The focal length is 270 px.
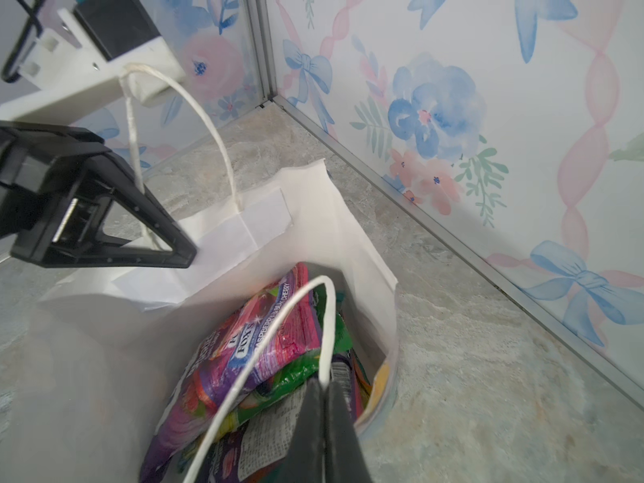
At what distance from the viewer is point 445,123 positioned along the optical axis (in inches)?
15.31

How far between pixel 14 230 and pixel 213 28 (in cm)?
52.7

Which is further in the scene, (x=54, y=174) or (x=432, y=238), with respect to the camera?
(x=432, y=238)

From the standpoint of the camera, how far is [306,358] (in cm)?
19.4

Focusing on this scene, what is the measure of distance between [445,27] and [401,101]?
0.11 meters

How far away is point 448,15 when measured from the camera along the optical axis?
12.35 inches

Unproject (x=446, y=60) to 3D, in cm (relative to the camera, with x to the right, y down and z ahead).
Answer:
(15.8, -21.5, 34.1)

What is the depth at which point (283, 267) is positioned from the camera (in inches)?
10.05

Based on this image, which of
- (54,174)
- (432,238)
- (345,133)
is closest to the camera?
(54,174)

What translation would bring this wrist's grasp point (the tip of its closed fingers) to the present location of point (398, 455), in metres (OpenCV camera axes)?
(0.094, 0.196, 0.235)

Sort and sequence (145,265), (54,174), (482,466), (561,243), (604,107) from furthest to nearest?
(561,243) → (482,466) → (604,107) → (145,265) → (54,174)

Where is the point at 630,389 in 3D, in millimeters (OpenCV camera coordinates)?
(433, 194, 373)

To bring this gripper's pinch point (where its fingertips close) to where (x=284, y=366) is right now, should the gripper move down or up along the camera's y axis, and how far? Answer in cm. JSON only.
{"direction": "down", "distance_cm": 3.2}

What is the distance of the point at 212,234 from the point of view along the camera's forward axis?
0.681 feet

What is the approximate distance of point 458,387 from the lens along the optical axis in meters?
0.36

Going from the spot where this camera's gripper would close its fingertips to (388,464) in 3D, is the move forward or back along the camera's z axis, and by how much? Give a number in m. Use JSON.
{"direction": "back", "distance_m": 0.034}

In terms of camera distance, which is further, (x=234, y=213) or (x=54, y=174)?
(x=234, y=213)

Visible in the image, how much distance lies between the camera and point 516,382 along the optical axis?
368 millimetres

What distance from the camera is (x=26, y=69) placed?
0.487 feet

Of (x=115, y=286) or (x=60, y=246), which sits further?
(x=115, y=286)

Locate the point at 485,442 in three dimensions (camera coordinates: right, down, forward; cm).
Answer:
(20.6, 23.7, 33.6)

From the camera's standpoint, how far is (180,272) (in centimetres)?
21.5

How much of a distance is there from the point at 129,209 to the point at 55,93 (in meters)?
0.07

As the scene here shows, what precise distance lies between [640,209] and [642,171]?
0.04m

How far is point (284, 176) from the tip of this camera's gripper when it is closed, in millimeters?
151

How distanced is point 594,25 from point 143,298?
17.33 inches

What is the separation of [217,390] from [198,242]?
10.3 centimetres
